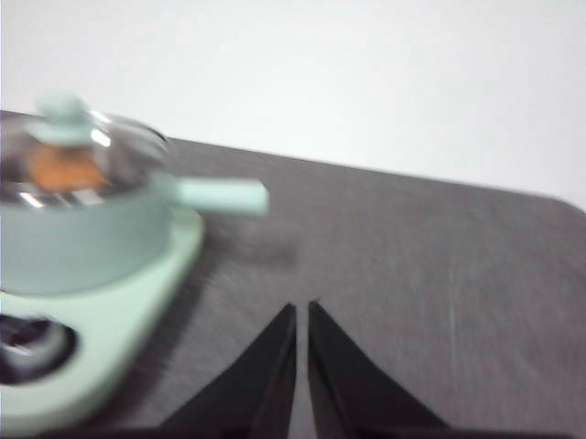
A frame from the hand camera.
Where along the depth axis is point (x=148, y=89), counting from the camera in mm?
728mm
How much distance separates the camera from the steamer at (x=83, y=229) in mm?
290mm
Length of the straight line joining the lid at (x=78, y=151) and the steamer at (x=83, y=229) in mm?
88mm
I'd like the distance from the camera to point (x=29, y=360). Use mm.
248mm
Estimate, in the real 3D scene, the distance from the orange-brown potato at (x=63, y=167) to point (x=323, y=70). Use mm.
469mm
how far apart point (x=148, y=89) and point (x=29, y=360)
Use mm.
582mm
